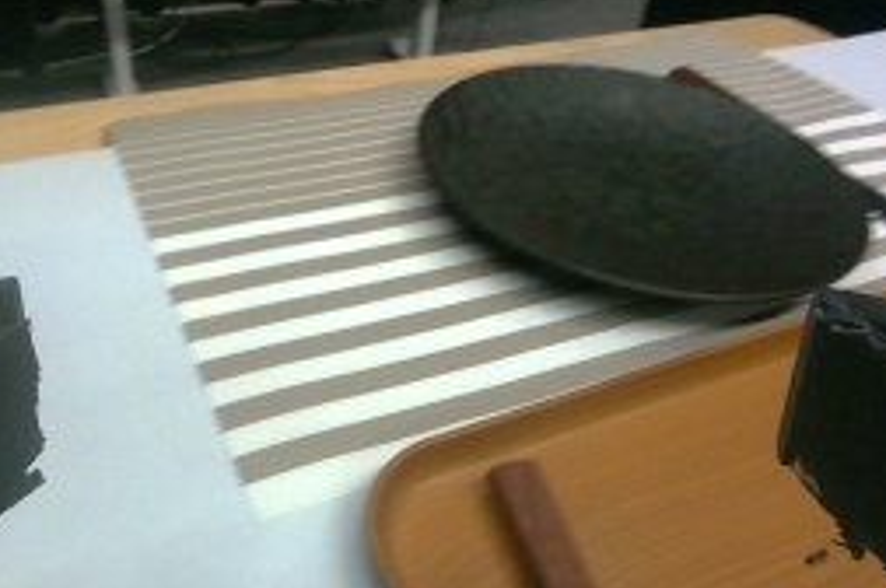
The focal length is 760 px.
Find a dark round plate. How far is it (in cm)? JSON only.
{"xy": [618, 169], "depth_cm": 38.3}
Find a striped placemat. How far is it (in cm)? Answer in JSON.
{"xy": [376, 337], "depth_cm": 29.2}
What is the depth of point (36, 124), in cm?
44.6
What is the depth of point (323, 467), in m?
0.24
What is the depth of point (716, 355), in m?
0.28
